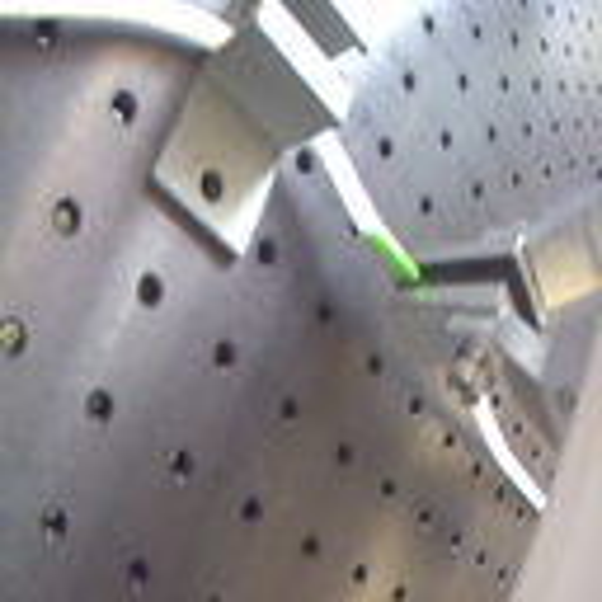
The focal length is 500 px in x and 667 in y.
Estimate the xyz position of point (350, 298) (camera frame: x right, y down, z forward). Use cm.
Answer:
(1.4, -0.1, 15.6)

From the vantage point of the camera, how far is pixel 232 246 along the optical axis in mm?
127

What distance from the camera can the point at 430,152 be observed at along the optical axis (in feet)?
0.585

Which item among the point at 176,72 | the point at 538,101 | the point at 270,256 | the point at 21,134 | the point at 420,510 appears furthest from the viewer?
the point at 538,101

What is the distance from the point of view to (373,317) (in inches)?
6.39

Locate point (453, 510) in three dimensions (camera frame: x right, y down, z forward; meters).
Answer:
(0.062, 0.064, 0.192)

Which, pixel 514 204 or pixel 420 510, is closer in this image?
pixel 420 510

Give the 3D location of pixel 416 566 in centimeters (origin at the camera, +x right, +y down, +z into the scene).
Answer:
(4.3, 7.7, 18.0)

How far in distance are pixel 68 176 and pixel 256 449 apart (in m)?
0.075

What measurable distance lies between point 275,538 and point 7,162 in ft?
0.348

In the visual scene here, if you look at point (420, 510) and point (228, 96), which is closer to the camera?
point (228, 96)

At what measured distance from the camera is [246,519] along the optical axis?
5.44 inches

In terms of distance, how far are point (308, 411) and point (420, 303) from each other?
0.044 metres

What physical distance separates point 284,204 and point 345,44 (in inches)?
1.51

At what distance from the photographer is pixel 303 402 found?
0.480ft

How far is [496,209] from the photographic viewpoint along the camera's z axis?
8.11 inches

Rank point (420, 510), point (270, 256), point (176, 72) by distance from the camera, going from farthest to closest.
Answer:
1. point (420, 510)
2. point (270, 256)
3. point (176, 72)

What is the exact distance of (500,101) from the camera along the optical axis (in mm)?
209

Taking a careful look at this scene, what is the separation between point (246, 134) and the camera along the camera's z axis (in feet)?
0.425

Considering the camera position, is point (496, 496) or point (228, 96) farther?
point (496, 496)

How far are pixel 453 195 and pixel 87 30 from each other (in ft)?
0.457

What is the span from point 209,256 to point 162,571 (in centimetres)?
6.4

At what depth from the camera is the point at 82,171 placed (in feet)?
0.351
